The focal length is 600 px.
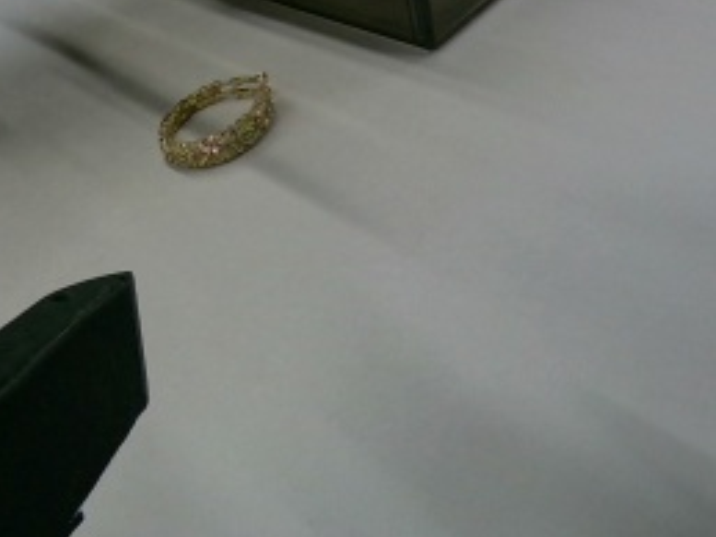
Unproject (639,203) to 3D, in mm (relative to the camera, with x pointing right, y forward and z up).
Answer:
(75, 156, 17)

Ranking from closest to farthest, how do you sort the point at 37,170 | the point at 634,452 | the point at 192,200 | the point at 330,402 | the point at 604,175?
the point at 634,452
the point at 330,402
the point at 604,175
the point at 192,200
the point at 37,170

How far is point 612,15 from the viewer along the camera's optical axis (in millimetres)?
210

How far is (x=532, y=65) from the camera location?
0.203m

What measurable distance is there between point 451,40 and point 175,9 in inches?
6.02

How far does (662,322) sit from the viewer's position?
134 mm

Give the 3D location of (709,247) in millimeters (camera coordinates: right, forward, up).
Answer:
(85, 143, 5)

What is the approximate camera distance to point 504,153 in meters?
0.180

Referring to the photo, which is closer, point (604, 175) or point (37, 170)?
point (604, 175)

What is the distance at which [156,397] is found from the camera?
6.14 inches

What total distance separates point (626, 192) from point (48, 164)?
210 mm

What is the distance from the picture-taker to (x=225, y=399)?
15.0 cm

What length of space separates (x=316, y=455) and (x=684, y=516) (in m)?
0.074

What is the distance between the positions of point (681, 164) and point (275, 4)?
7.72 inches

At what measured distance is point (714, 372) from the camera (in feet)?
0.407

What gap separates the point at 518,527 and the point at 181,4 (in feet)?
0.940

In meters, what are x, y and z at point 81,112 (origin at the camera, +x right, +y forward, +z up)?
(-0.118, 0.258, 0.067)

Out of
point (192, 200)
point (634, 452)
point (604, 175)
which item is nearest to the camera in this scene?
point (634, 452)

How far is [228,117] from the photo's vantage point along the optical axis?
0.227 m

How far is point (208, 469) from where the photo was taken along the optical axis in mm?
140

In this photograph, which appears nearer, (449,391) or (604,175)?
(449,391)

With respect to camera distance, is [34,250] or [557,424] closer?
[557,424]

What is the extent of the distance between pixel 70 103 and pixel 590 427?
247 mm
